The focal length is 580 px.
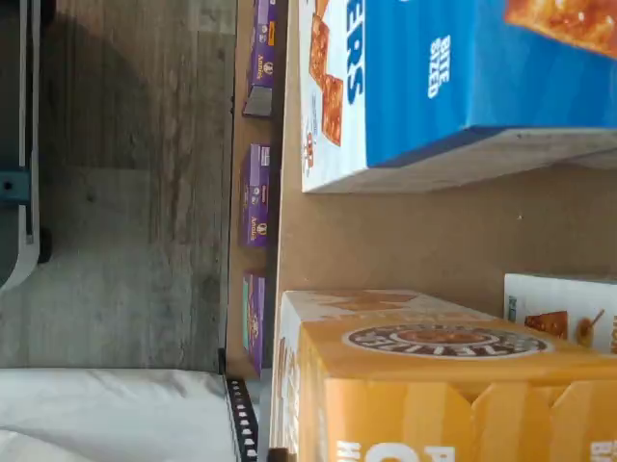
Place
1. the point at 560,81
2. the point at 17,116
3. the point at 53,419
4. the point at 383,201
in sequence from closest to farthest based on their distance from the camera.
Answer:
1. the point at 560,81
2. the point at 383,201
3. the point at 17,116
4. the point at 53,419

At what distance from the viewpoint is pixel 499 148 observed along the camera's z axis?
157 millimetres

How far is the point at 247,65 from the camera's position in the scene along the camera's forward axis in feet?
2.852

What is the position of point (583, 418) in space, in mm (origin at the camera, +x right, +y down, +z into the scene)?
(54, 36, 119)

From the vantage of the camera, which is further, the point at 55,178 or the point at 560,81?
the point at 55,178

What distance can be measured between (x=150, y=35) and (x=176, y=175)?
24.5 centimetres

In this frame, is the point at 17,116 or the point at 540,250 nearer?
the point at 540,250

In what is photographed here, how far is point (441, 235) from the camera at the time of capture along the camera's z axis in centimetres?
34.7

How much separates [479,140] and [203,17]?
3.251ft

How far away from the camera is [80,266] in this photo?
3.243ft

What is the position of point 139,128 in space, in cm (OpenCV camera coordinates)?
(-30.6, -19.5, 100.7)

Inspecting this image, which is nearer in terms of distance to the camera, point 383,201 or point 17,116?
point 383,201

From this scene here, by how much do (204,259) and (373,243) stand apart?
73.1cm

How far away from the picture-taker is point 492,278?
354 millimetres

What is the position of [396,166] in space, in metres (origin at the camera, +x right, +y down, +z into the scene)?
(0.027, -0.025, 0.195)

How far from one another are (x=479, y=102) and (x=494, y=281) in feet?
0.817

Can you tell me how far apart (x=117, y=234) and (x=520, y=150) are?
0.928m

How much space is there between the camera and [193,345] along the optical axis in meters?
1.026

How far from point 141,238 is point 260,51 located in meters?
0.409

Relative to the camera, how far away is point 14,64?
666 mm

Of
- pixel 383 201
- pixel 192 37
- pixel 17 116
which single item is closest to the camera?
pixel 383 201

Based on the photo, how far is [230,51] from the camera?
1038 mm

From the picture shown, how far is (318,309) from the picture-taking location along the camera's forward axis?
0.244 meters
